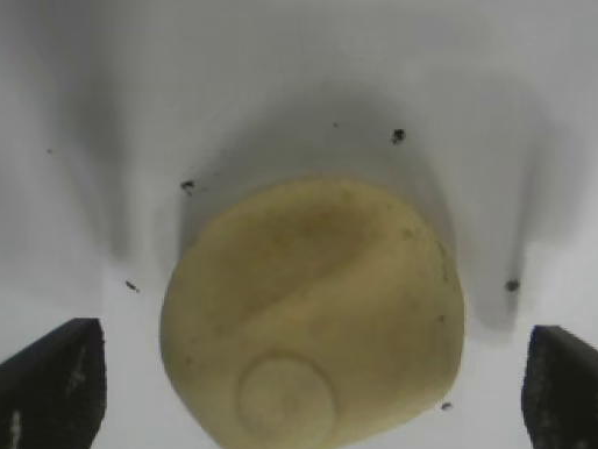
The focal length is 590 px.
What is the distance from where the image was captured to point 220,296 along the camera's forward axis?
11.0cm

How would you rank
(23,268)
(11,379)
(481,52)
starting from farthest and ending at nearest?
(23,268) > (481,52) > (11,379)

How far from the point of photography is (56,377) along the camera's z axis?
0.333 ft

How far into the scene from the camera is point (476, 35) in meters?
0.115

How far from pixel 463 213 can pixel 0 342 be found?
0.114 metres

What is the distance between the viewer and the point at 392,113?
121 millimetres

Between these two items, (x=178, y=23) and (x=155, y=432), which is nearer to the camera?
(x=178, y=23)

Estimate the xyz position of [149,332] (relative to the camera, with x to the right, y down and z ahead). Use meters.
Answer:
(-0.035, 0.025, 0.144)

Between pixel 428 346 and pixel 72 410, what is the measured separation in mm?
64

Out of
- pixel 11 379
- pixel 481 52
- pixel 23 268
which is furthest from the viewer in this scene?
pixel 23 268

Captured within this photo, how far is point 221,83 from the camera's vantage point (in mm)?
122

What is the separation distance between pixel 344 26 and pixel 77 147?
0.062 metres

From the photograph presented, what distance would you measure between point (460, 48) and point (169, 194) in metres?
0.068

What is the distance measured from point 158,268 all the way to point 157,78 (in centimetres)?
4.3

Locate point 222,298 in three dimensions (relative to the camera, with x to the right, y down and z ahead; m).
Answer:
(-0.014, 0.013, 0.109)

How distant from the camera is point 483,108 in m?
0.119

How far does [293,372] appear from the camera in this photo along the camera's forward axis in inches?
3.98

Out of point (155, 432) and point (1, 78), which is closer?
point (1, 78)

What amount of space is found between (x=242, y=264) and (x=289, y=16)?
0.162ft

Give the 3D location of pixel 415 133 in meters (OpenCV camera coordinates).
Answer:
(0.024, -0.019, 0.122)

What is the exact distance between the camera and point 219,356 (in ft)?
0.347

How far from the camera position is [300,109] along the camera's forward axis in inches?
4.81

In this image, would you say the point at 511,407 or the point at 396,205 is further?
the point at 511,407
